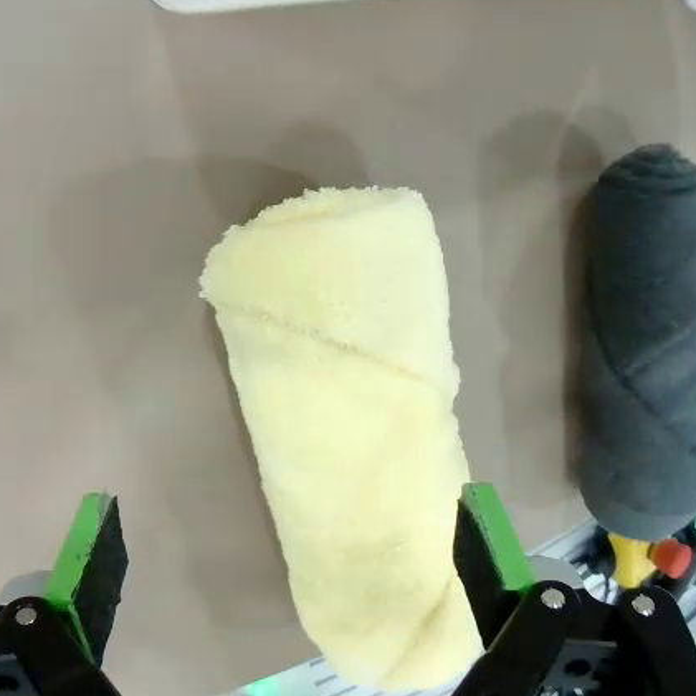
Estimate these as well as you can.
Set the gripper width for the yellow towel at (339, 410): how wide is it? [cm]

7.2

